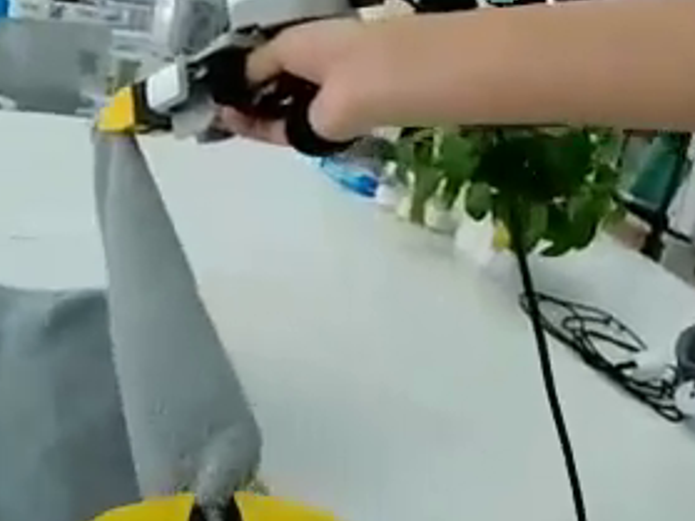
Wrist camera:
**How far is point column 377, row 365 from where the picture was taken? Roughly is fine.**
48cm

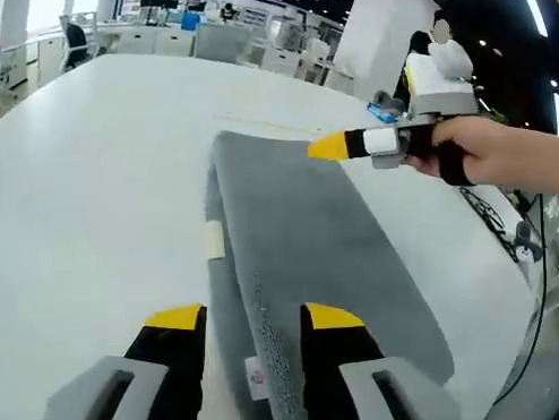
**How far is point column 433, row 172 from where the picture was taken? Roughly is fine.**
21cm

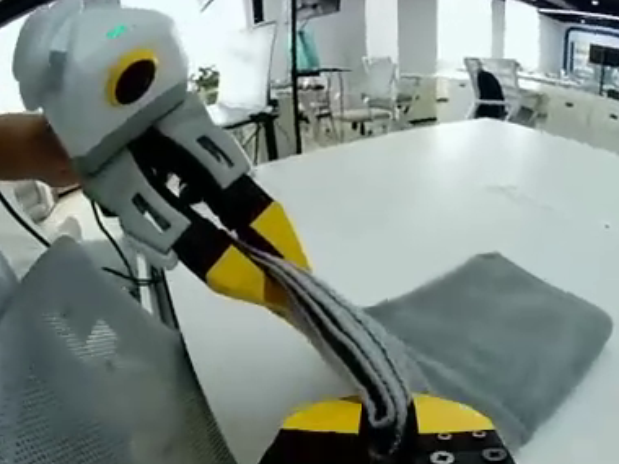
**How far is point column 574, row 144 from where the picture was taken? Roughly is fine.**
81cm

